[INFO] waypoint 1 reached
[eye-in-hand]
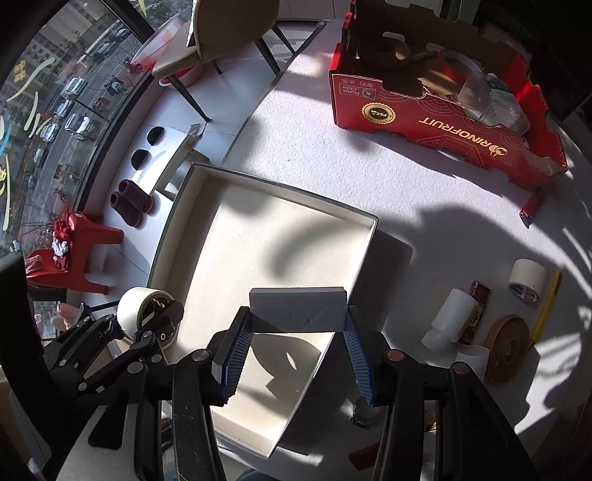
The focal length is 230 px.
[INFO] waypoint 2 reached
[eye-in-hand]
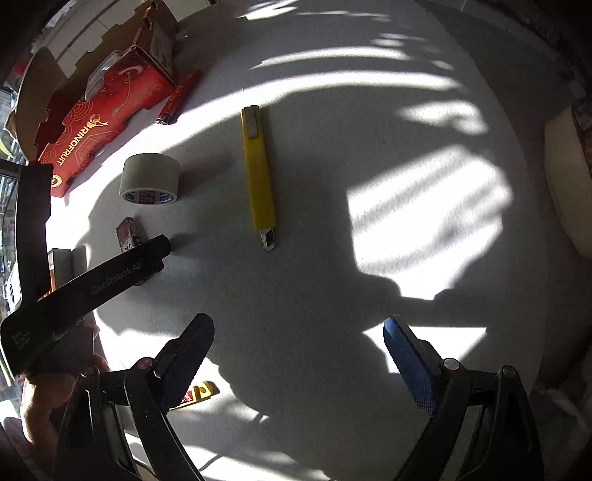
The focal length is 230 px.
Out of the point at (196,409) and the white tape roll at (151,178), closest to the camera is the white tape roll at (151,178).
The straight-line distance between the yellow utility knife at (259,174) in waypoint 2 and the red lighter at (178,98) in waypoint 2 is 15.5 cm.
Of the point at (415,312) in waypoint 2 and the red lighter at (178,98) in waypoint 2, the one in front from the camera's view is the point at (415,312) in waypoint 2.
